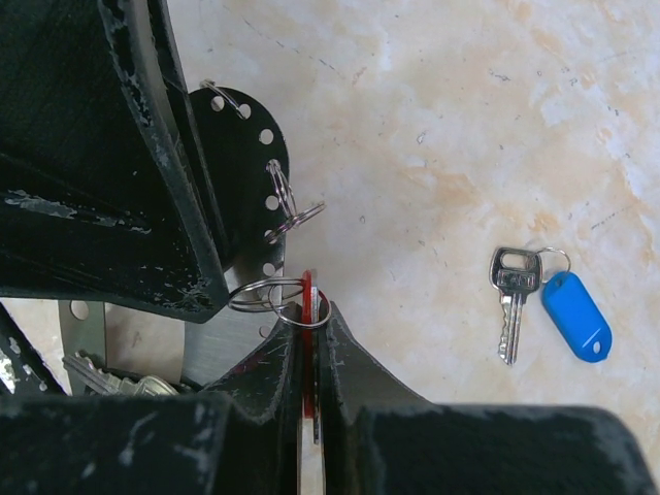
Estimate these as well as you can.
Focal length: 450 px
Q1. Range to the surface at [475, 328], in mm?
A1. 200 mm

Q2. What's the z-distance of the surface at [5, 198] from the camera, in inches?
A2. 2.8 in

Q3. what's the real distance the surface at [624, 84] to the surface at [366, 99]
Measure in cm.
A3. 13.8 cm

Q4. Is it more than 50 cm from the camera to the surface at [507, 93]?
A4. no

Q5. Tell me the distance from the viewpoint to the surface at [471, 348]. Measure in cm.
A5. 19.9 cm

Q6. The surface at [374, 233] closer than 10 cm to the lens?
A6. no

